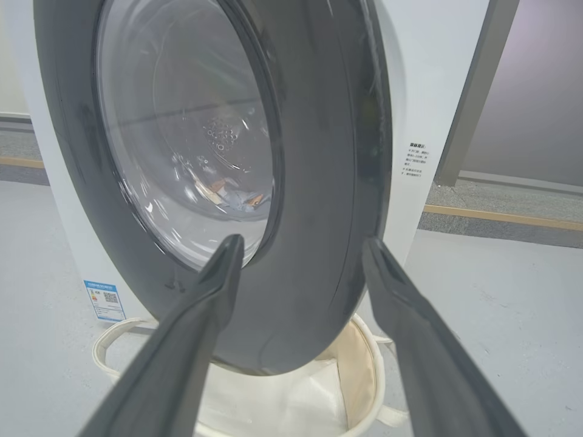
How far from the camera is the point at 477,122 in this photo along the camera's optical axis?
1.23 m

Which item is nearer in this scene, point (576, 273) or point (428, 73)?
point (428, 73)

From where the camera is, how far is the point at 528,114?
1214 mm

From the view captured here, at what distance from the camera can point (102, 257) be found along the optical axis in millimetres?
555

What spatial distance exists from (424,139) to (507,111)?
1.20m

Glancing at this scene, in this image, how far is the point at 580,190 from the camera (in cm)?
136.1

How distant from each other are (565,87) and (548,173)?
0.40m

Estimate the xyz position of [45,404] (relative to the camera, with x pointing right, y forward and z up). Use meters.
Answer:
(-0.434, 0.536, -0.329)

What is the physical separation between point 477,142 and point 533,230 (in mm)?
460

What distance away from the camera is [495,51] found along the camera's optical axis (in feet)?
3.59

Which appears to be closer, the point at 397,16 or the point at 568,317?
the point at 397,16

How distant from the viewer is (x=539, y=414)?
557 millimetres

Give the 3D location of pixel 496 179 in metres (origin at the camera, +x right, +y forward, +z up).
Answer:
(1.011, 1.375, 0.189)

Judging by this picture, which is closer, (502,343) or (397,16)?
(397,16)

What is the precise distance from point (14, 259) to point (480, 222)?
1.59 m

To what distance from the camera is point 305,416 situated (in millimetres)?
468

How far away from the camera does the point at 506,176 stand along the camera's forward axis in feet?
4.48

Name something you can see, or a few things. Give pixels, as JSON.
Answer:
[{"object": "door", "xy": [320, 182]}]
